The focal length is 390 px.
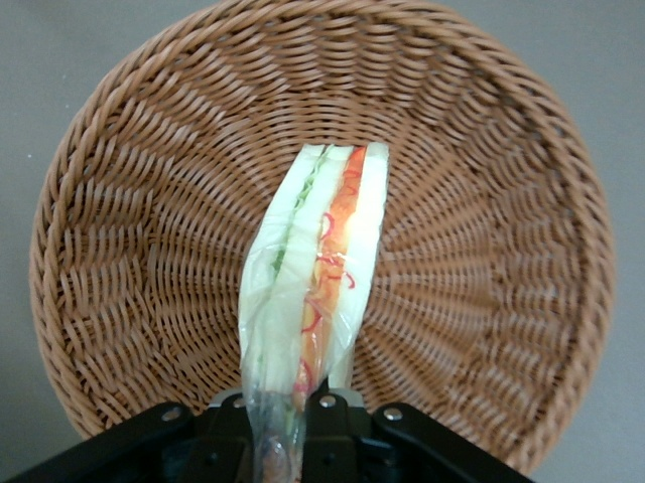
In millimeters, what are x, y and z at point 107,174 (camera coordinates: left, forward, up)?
(114, 203, 38)

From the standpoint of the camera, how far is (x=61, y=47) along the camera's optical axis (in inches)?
9.26

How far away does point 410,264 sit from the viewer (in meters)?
0.234

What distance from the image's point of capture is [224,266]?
0.234 m

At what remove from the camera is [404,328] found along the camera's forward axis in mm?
238

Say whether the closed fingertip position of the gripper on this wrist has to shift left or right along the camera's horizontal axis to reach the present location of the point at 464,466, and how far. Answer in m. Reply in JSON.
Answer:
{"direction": "right", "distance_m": 0.044}

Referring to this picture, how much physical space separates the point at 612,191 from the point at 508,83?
0.415ft

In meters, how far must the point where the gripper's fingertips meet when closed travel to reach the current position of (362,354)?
0.086

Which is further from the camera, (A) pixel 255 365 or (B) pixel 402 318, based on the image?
(B) pixel 402 318

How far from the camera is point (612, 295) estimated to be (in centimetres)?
19.4

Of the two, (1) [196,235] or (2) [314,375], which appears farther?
(1) [196,235]

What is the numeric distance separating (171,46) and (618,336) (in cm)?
32.0

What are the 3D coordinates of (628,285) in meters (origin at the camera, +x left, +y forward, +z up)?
(-0.202, 0.258, -0.026)

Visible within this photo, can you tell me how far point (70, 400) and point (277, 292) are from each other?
0.472ft

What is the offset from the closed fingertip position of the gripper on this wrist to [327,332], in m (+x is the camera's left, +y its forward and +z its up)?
(-0.013, -0.026, 0.022)

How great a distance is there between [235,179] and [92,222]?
0.080m

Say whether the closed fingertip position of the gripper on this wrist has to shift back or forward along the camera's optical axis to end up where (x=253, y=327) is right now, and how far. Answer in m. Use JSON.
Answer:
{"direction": "back", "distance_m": 0.027}

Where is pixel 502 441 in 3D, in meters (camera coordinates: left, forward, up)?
(-0.097, 0.213, -0.107)

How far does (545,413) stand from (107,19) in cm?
33.5

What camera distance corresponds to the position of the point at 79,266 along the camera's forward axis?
20.6 cm

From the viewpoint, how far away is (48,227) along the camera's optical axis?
19.5cm

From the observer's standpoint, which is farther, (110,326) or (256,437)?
(110,326)

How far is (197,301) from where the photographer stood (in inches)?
9.30

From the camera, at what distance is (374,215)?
163 millimetres

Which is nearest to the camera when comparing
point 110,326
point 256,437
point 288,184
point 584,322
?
point 256,437

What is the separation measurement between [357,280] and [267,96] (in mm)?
132

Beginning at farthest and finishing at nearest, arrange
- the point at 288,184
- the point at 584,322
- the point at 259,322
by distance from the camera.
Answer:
the point at 584,322
the point at 288,184
the point at 259,322
